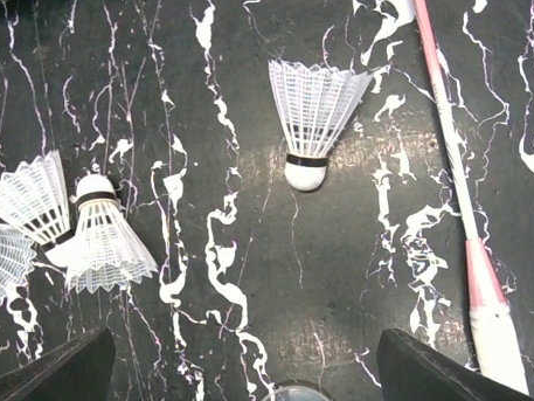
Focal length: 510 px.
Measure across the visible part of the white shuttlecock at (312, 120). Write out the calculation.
True size ≈ 7.7 cm
Endpoints: (303, 191), (320, 67)
Apparent size = √((320 - 303)² + (191 - 67)²) = 125 px
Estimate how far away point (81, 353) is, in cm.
12.3
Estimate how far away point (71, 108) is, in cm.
37.0
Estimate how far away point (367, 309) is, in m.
0.348
